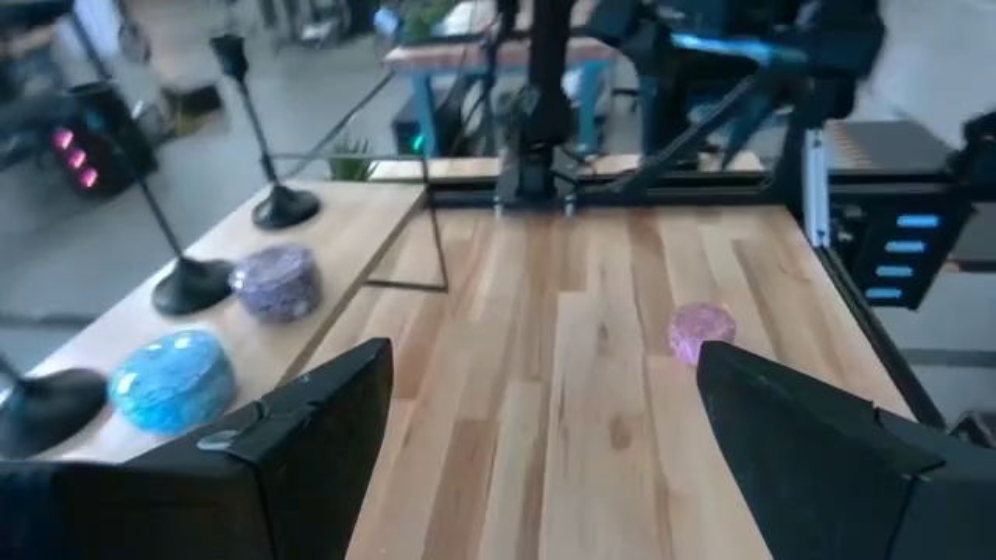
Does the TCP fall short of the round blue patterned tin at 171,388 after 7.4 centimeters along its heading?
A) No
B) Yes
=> B
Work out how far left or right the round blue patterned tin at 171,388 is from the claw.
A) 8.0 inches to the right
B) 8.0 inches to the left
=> B
